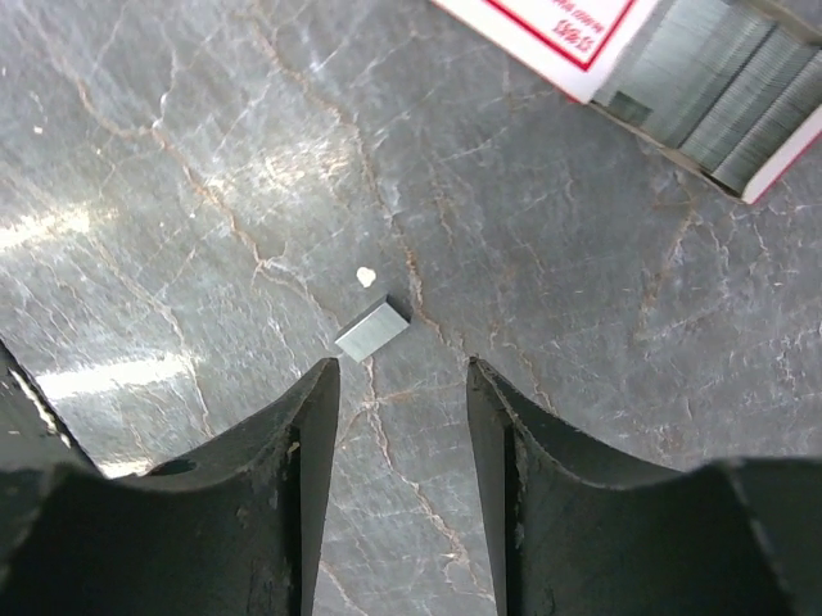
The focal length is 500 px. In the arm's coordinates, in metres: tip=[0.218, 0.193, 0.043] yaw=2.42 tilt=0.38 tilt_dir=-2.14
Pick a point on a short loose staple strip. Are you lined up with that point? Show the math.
Short loose staple strip: pixel (373, 326)
Spot straight below the gripper: (406, 315)
Gap right in the picture: about -0.012 m
Gap up in the picture: about -0.004 m
Picture right, in the arm's axes = (cos(yaw), sin(yaw)) = (cos(2.42), sin(2.42)) = (-0.751, 0.661)
Picture up, in the arm's axes = (-sin(yaw), cos(yaw)) = (-0.661, -0.751)
Move = gap right * picture right + gap up * picture up = -0.012 * (-0.751, 0.661) + (-0.004) * (-0.661, -0.751) = (0.012, -0.005) m
New position = tip + move = (0.218, 0.193) + (0.012, -0.005) = (0.230, 0.188) m
Length of the move = sqrt(0.012^2 + (-0.005)^2) = 0.013 m
Lined up (within 0.02 m)? 0.013 < 0.02, so yes
